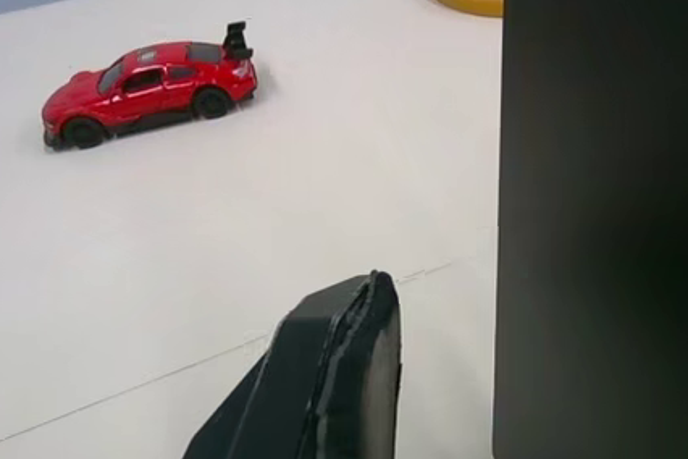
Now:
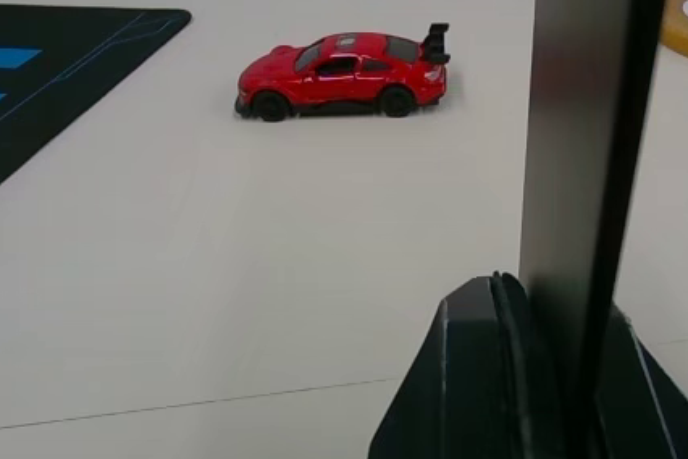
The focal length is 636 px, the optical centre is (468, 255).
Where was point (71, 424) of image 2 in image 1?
out of view
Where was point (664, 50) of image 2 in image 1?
[450, 11]
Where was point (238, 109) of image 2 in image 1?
[48, 142]
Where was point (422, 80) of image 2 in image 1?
[231, 77]
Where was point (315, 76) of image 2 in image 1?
[123, 94]
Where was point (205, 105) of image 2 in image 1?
[12, 146]
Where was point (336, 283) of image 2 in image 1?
[192, 270]
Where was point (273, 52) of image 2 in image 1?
[73, 80]
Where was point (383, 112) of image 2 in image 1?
[201, 115]
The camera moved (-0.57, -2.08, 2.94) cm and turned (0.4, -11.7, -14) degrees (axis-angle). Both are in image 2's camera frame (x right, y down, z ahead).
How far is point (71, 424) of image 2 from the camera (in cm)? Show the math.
Same point in image 1: out of view, so can't triangulate
Depth ~ 17.5 cm
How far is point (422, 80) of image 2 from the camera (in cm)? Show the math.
Same point in image 1: (231, 77)
Lens distortion: small
Corrected for the turn = (231, 77) rotated by (-0.4, 11.7, 14) degrees = (416, 55)
Parallax in y = 55 - 80 = -25 px
Pixels from centre = 55 - 255 = -200 px
Depth = (focal length * move down - pixels from centre * move ahead) / parallax = (636 * (-2.08) - (-200) * 2.94) / (-25) = (-1322.88 - (-588)) / (-25) = -734.88 / (-25) = 29.4 cm
